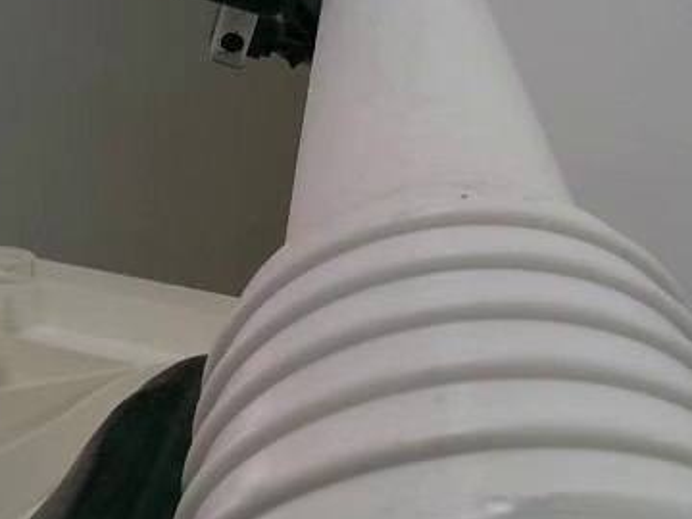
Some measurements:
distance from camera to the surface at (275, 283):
6.4 cm
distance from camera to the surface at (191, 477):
6.4 cm
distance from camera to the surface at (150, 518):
6.2 cm
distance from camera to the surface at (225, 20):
22.1 cm
